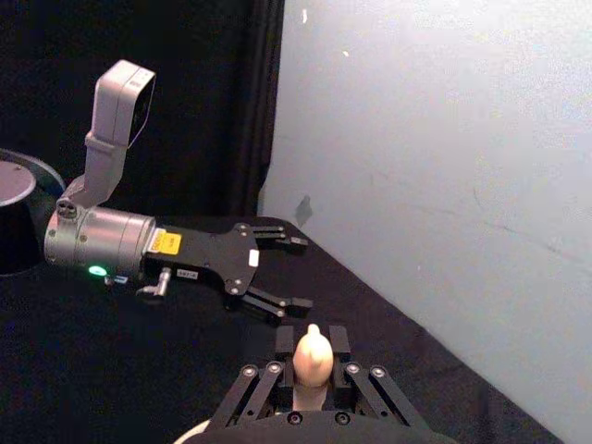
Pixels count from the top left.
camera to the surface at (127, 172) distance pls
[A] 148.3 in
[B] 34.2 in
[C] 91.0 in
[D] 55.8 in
B
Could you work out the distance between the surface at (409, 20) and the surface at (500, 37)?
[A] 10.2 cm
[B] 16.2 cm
B
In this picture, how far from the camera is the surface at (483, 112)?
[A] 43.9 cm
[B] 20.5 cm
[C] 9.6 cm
A
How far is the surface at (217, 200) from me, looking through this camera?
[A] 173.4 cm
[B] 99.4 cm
B
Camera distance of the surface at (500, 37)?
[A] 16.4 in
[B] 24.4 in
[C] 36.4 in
A
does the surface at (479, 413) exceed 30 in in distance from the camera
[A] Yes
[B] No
B
